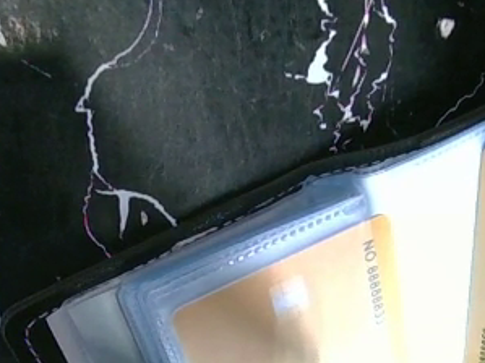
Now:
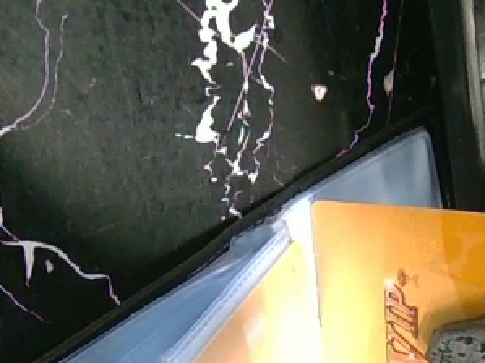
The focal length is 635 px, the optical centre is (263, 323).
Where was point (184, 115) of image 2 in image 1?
[296, 53]
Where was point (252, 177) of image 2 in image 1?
[364, 124]
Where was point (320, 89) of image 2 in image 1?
[447, 24]
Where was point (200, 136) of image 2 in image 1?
[311, 77]
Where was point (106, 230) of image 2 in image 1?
[205, 180]
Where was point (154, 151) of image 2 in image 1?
[261, 93]
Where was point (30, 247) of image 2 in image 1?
[125, 196]
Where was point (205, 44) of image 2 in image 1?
out of view
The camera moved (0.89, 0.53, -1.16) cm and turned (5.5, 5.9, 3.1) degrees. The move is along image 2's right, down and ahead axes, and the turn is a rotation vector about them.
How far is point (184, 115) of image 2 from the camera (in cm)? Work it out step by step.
Match in image 1: (296, 53)
Lens distortion: small
Corrected for the turn = (296, 53) rotated by (-5.5, -5.9, -3.1) degrees = (218, 123)
Shift in x = 218 - 184 = 34 px
Pixels from centre = 218 - 263 = -45 px
Depth = (focal length · move right - pixels from centre · move ahead) / shift = (635 · 0.89 - (-45) · (-1.16)) / 34 = (565.15 - 52.2) / 34 = 512.95 / 34 = 15.1 cm
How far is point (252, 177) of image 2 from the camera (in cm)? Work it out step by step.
Match in image 1: (364, 124)
Lens distortion: small
Corrected for the turn = (364, 124) rotated by (-5.5, -5.9, -3.1) degrees = (287, 188)
Shift in x = 287 - 252 = 35 px
Pixels from centre = 287 - 263 = 24 px
Depth = (focal length · move right - pixels from centre · move ahead) / shift = (635 · 0.89 - 24 · (-1.16)) / 35 = (565.15 - (-27.84)) / 35 = 592.99 / 35 = 16.9 cm
